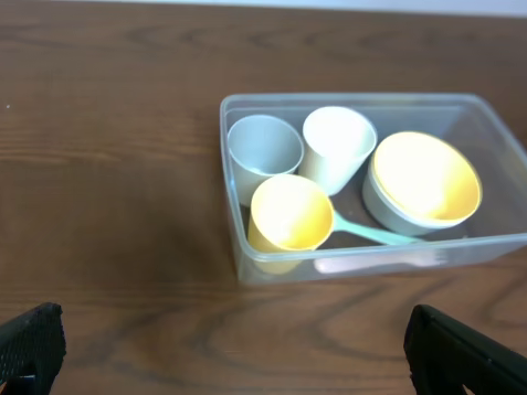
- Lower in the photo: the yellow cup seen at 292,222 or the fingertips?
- The fingertips are lower in the photo.
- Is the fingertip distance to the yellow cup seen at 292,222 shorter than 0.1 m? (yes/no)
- No
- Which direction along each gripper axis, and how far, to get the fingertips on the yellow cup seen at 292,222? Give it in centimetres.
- Go 5.9 cm right, 10.2 cm down and 22.9 cm forward.
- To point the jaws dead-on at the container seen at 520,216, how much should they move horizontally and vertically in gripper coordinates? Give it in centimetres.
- Aligning the claw with the container seen at 520,216 in the gripper's frame takes 29.8 cm right and 10.7 cm down.
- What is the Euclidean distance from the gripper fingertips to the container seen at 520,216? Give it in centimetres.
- I'd put it at 40.2 cm.
